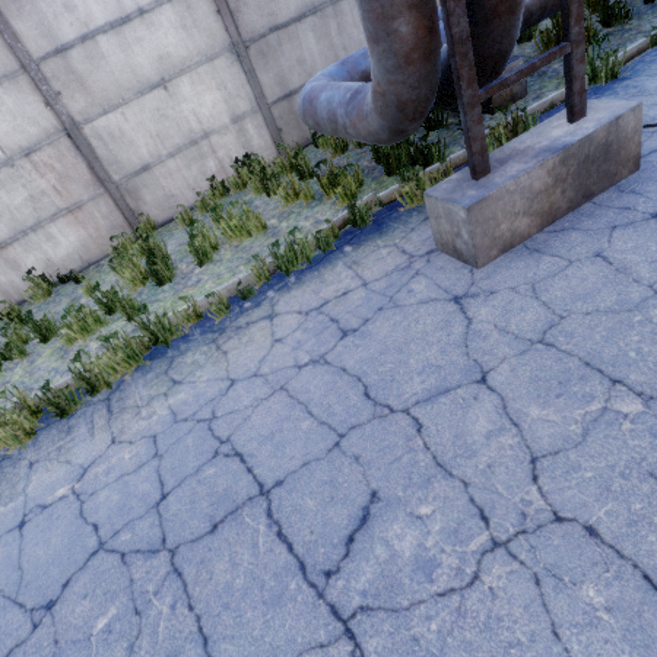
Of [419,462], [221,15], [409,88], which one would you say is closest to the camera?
[419,462]

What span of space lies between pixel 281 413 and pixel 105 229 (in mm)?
5978

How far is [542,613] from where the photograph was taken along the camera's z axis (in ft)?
6.46

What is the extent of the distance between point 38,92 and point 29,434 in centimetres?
515

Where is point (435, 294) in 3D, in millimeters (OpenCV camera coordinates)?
(882, -276, 3920)

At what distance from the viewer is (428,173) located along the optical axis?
5551mm

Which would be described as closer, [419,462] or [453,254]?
[419,462]

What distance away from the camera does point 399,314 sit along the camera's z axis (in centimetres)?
388

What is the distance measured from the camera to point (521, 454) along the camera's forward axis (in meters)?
2.56

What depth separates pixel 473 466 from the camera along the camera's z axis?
2600mm

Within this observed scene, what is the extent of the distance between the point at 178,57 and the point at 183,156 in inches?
56.5

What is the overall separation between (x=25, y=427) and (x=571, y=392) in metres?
4.62

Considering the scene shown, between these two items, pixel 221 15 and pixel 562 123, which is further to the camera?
pixel 221 15

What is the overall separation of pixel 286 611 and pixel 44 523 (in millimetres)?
2246

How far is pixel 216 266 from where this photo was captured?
598 centimetres

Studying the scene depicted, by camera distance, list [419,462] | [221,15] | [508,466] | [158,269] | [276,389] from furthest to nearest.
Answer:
[221,15] → [158,269] → [276,389] → [419,462] → [508,466]

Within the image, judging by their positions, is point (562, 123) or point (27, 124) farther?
point (27, 124)

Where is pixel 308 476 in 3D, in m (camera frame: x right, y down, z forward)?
(-0.13, 0.94, 2.93)

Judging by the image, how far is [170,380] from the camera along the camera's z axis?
433cm

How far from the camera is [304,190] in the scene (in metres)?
6.46

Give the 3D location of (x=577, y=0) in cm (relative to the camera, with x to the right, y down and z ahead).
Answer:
(181, -238, 356)

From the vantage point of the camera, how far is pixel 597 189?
13.5ft

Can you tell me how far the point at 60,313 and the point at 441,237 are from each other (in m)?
5.60
